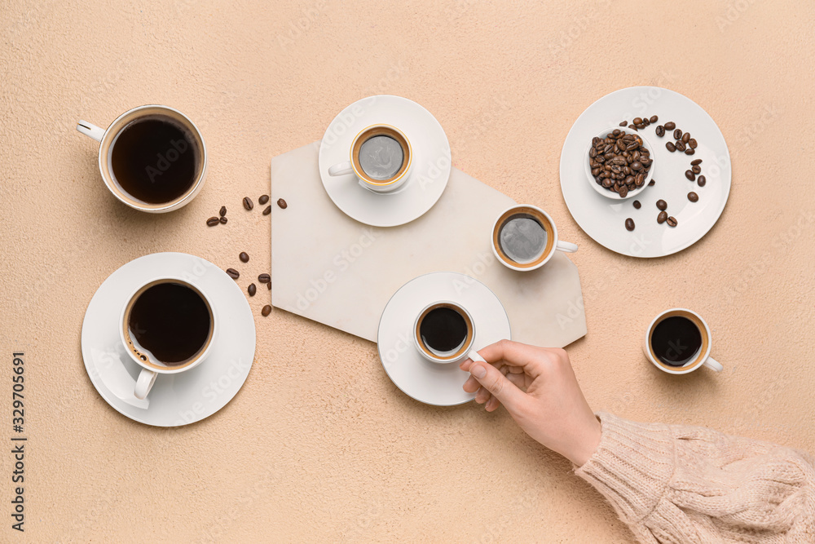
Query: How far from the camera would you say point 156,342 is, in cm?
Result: Roughly 55.5 cm.
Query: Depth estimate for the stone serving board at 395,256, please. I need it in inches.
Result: Maybe 23.6 in.
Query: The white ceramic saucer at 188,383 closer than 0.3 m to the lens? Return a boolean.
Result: false
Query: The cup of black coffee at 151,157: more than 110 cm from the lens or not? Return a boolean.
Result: false
